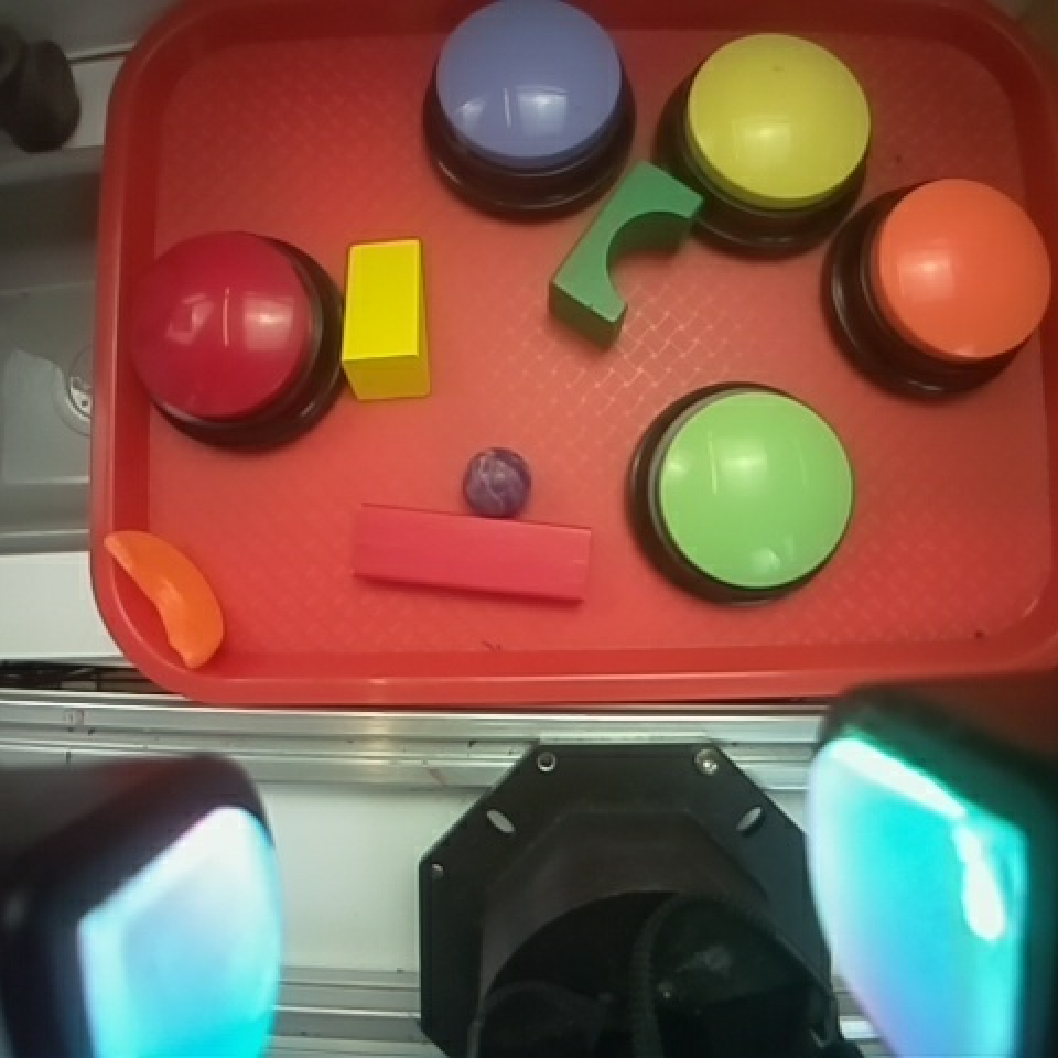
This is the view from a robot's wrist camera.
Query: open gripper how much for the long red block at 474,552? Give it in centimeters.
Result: That'd be about 2.8cm.
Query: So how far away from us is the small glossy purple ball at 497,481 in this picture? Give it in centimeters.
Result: Maybe 26.9cm.
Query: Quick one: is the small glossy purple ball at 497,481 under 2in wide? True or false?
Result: true
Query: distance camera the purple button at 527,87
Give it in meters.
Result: It's roughly 0.266m from the lens.
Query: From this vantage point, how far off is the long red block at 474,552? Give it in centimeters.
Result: That's 27.8cm.
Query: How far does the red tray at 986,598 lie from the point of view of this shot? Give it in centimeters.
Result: Roughly 29.3cm from the viewpoint.
